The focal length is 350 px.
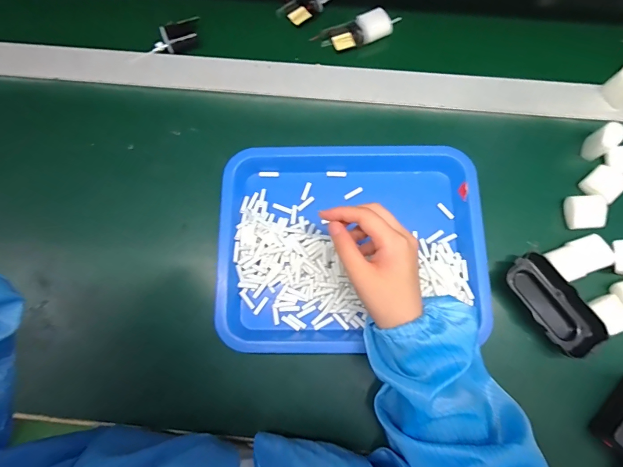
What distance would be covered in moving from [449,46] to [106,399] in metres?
0.704

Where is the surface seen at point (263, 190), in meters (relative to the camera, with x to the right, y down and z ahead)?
(-0.058, -0.051, 0.421)

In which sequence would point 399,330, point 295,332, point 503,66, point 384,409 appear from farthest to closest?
point 503,66
point 295,332
point 384,409
point 399,330

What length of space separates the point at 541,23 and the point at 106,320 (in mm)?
751

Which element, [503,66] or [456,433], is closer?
[456,433]

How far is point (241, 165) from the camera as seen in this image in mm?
407

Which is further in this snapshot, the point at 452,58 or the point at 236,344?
the point at 452,58

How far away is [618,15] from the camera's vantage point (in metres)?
0.510

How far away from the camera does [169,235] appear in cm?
41.9

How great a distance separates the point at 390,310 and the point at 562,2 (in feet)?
1.854

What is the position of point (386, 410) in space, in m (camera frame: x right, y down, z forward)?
(0.074, 0.174, 0.345)

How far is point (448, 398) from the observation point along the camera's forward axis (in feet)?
0.975

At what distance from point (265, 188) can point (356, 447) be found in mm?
300

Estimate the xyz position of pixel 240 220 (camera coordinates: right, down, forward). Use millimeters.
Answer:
(-83, -16, 407)

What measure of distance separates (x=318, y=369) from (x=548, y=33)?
2.021 feet

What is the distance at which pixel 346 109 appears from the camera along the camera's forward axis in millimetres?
441

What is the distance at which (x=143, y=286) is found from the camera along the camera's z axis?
0.417m

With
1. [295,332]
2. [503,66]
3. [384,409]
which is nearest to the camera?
[384,409]

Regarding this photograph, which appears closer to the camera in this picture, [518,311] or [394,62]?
[518,311]

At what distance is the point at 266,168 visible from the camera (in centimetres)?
41.9

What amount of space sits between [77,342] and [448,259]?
16.92 inches

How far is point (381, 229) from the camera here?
11.70 inches

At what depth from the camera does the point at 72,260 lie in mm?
402
